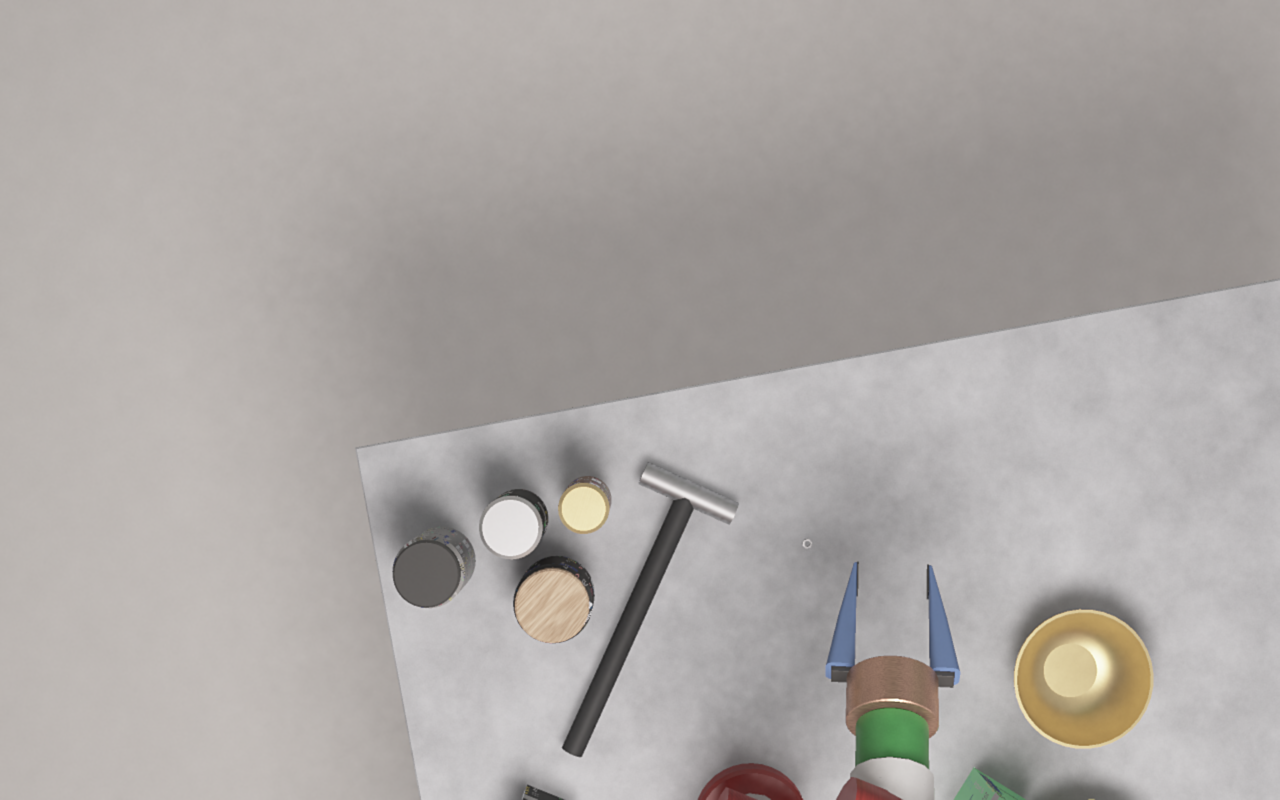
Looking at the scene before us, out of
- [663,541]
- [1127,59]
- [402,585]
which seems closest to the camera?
[402,585]

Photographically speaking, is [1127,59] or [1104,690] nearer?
[1104,690]

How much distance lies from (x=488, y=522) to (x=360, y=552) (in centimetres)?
109.2

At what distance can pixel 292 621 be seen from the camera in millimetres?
2737

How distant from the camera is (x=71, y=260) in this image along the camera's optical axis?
8.960 ft

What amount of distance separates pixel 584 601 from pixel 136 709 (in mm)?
1328

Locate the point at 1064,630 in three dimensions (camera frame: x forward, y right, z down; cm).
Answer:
(180.8, 46.9, 25.5)

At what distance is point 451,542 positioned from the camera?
5.606ft

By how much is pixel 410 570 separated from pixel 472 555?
0.120m

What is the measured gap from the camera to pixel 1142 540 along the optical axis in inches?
71.58

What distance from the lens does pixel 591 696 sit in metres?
1.796

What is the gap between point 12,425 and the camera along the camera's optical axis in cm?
273.4

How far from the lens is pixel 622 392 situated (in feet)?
8.966

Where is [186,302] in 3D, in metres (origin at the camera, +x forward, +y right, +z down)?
(2.732, -0.757, -0.163)

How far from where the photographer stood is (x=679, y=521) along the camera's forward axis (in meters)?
1.793

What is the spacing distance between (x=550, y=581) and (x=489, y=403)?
3.446 feet

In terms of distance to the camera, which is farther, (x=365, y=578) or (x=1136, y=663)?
(x=365, y=578)

